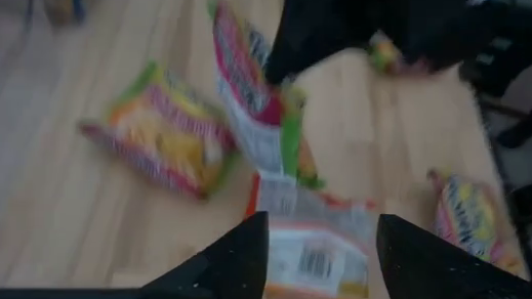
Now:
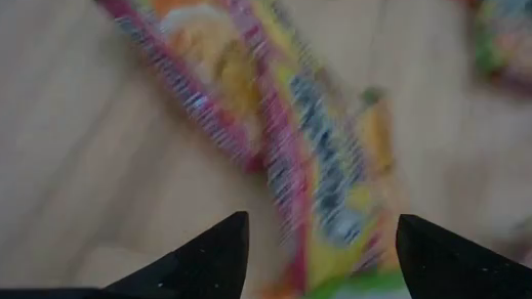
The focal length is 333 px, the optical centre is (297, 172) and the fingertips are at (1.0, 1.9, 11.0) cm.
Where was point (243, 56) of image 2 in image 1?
[172, 132]
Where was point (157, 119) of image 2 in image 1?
[133, 185]
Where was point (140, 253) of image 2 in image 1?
[147, 268]
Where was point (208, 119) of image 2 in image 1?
[162, 176]
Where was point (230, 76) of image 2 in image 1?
[167, 147]
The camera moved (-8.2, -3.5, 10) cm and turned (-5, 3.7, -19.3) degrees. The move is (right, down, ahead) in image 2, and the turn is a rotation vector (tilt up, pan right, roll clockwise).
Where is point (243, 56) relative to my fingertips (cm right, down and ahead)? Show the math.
In image 1: (172, 132)
Lens distortion: small
Without the rotation = (172, 132) rotated by (5, -3.7, 19.3) degrees = (171, 56)
Parallax in x = 171 − 243 = -72 px
Pixels from centre = 171 − 297 = -126 px
Depth = (focal length × move right − pixels from centre × move ahead) ÷ parallax = (333 × (-8.2) − (-126) × 10) ÷ (-72) = (-2730.6 − (-1260)) ÷ (-72) = -1470.6 ÷ (-72) = 20.4 cm
Right of the camera = (x − centre x) × depth ÷ focal length = (243 − 297) × 20.4 ÷ 333 = -3.3 cm
Down from the camera = (y − centre y) × depth ÷ focal length = (56 − 172) × 20.4 ÷ 333 = -7.1 cm
Offset = (right, down, depth) − fingertips = (-3.3, -7.1, 20.4) − (1.0, 1.9, 11.0) = (-4.3, -9.0, 9.4) cm
Between the fingers? no
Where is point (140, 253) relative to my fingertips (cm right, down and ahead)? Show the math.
In image 1: (147, 268)
Lens distortion: small
Without the rotation = (147, 268) rotated by (5, -3.7, 19.3) degrees = (104, 181)
Parallax in y = 181 − 253 = -72 px
Pixels from centre = 181 − 172 = 9 px
Depth = (focal length × move down − pixels from centre × move ahead) ÷ parallax = (333 × (-3.5) − 9 × 10) ÷ (-72) = (-1165.5 − 90) ÷ (-72) = -1255.5 ÷ (-72) = 17.4 cm
Right of the camera = (x − centre x) × depth ÷ focal length = (140 − 297) × 17.4 ÷ 333 = -8.2 cm
Down from the camera = (y − centre y) × depth ÷ focal length = (253 − 172) × 17.4 ÷ 333 = 4.2 cm
Offset = (right, down, depth) − fingertips = (-8.2, 4.2, 17.4) − (1.0, 1.9, 11.0) = (-9.2, 2.3, 6.4) cm
Between the fingers? no
